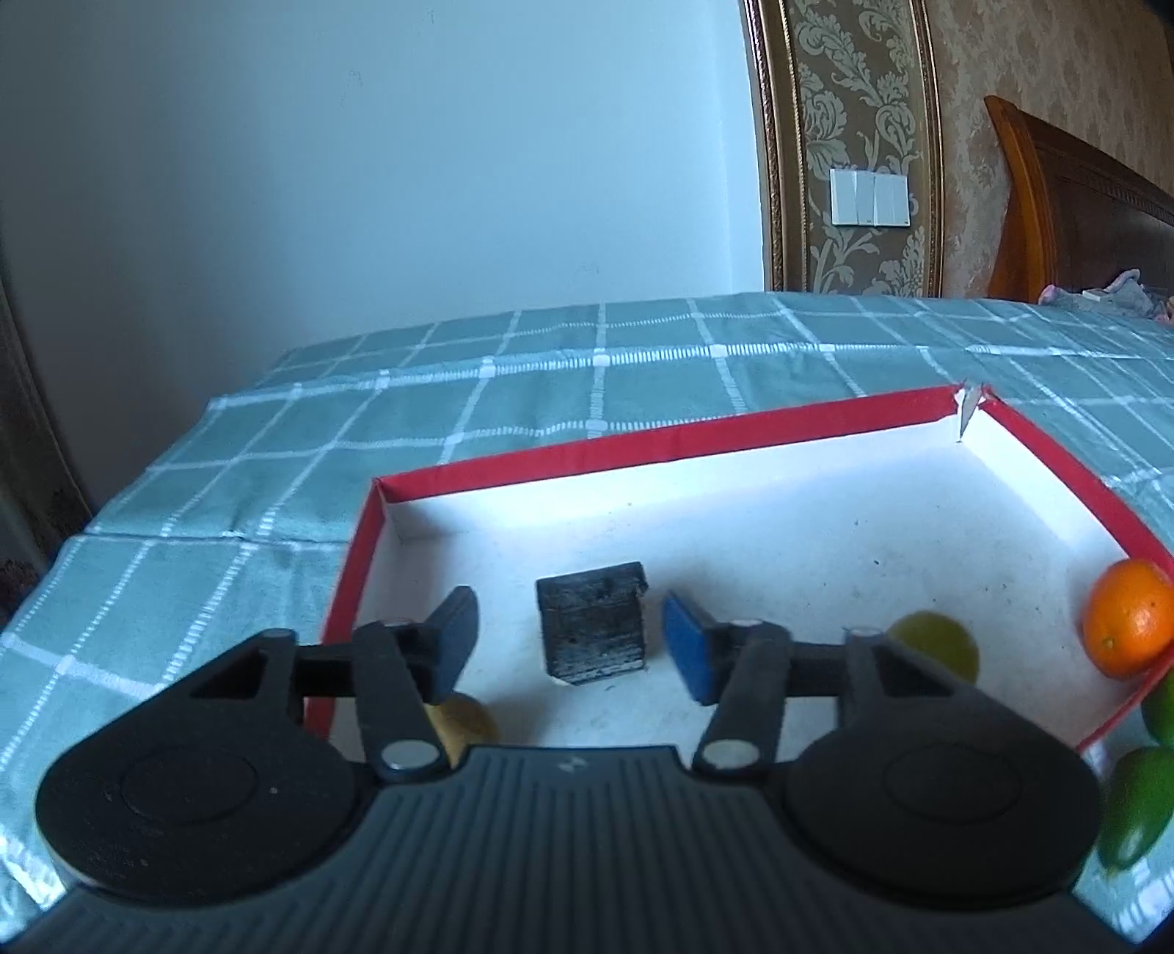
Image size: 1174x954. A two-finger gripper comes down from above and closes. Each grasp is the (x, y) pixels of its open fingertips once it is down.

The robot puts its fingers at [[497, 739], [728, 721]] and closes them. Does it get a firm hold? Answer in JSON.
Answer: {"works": false, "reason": "misses"}

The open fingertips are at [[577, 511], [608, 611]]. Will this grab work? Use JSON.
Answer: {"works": false, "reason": "finger_hits_object"}

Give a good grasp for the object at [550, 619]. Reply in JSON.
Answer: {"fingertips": [[497, 660], [698, 630]]}

